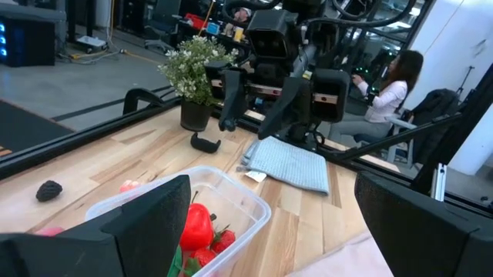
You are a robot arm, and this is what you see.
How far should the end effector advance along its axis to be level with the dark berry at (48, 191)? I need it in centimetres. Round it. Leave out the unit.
18
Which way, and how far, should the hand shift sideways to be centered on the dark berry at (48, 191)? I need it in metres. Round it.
0.27 to the left
